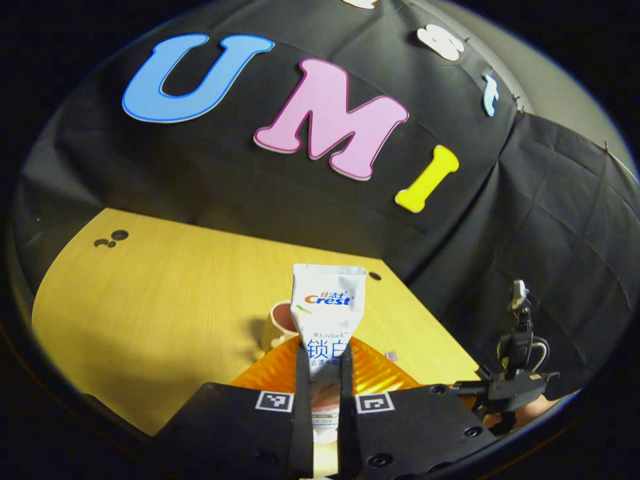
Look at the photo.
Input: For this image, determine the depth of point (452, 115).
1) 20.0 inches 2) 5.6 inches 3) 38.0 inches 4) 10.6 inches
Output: 1)
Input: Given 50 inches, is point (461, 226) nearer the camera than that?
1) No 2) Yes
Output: 2)
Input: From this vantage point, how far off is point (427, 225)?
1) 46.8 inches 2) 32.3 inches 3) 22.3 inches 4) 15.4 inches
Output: 2)
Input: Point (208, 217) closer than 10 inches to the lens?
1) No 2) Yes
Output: 1)
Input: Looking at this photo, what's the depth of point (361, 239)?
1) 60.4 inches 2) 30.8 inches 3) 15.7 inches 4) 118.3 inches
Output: 2)
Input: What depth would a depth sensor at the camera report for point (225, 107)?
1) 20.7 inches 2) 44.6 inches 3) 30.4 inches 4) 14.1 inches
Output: 4)
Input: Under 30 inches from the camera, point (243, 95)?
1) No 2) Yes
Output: 2)
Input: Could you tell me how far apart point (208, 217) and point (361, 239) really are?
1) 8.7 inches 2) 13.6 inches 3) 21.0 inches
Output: 3)
